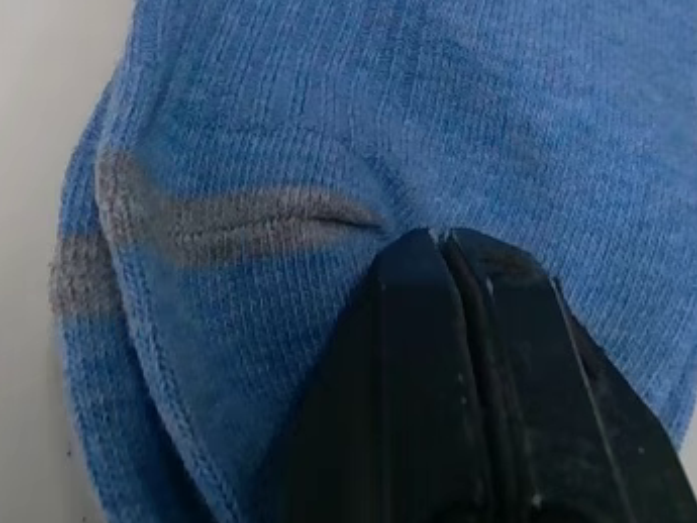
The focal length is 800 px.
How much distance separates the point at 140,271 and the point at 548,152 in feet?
0.191

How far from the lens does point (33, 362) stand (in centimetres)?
9.3

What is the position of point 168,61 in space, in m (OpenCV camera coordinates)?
(-0.021, -0.023, 0.090)

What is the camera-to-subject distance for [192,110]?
0.091m

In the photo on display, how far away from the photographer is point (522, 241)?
0.351ft

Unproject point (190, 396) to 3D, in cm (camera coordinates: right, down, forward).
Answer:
(-1.4, 1.2, 7.5)

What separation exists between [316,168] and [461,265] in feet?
0.078

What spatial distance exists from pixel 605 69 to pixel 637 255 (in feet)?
0.092

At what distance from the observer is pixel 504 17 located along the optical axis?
0.360 feet

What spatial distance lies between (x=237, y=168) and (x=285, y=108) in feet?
0.036

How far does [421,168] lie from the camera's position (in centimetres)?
10.1

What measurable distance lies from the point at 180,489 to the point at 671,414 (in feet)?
0.227

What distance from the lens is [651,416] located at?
0.067 meters

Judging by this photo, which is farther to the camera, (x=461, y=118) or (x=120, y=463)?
(x=461, y=118)

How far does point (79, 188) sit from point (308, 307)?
0.088 feet

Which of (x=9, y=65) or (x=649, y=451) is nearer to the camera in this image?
(x=649, y=451)

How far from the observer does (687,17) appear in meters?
0.125

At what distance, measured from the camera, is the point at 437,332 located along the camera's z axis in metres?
0.069

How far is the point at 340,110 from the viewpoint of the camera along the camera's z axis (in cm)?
9.9

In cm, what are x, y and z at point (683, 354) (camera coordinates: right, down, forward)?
(4.7, 1.3, 11.2)
